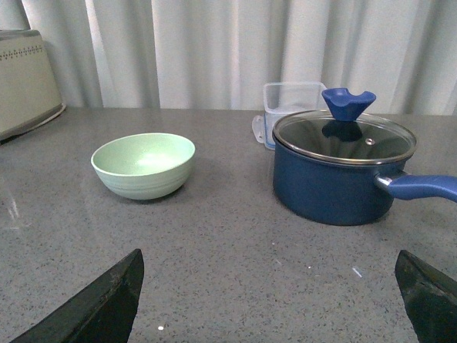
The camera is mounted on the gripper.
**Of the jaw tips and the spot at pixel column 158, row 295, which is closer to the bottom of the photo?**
the spot at pixel column 158, row 295

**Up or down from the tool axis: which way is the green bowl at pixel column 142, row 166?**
down

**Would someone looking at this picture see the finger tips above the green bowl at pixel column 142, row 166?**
no

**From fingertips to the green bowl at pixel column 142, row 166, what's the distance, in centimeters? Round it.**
40cm

